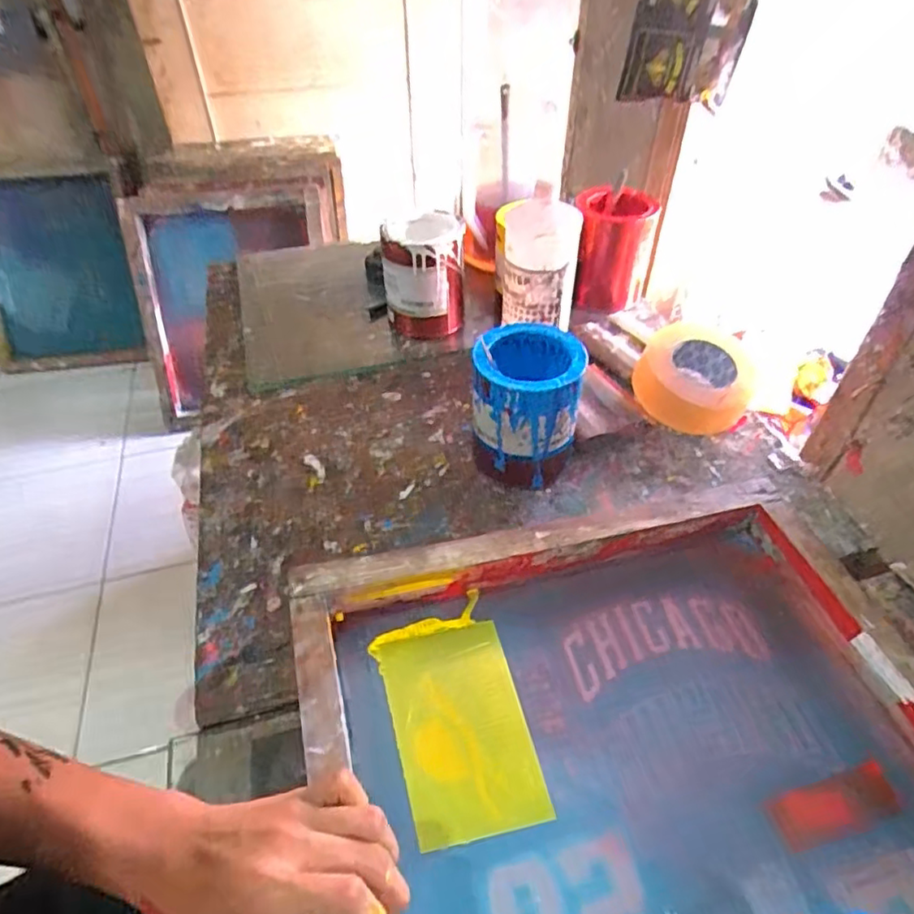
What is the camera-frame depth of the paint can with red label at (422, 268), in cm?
82.7
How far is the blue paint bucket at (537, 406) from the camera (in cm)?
63.1
